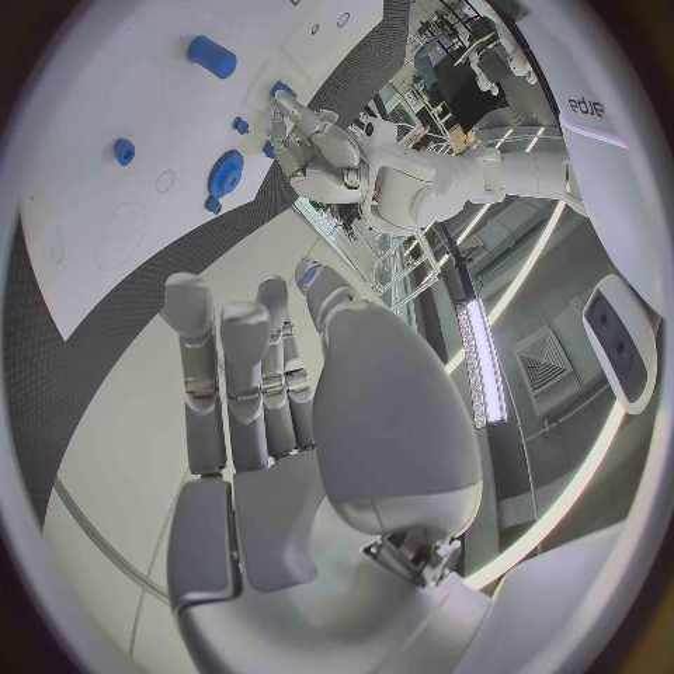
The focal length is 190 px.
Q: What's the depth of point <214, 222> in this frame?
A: 292 millimetres
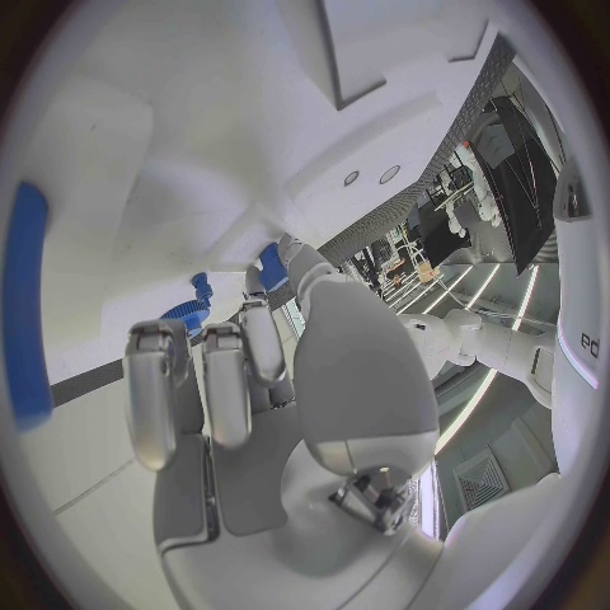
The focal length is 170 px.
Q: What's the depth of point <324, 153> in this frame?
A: 80 millimetres
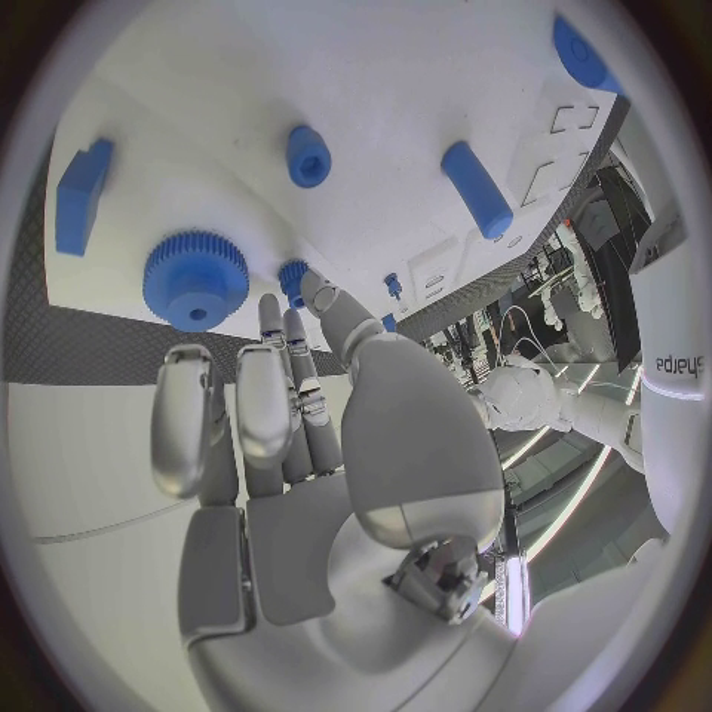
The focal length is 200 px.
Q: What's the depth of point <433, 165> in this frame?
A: 74 millimetres
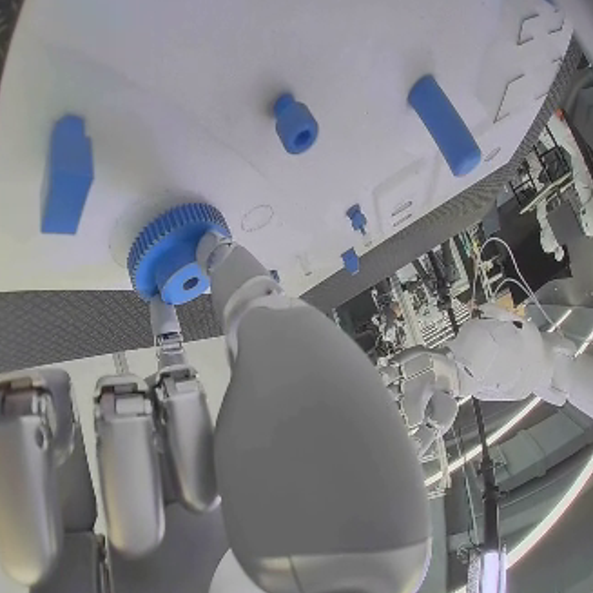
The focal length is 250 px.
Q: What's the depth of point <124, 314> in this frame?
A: 175 millimetres
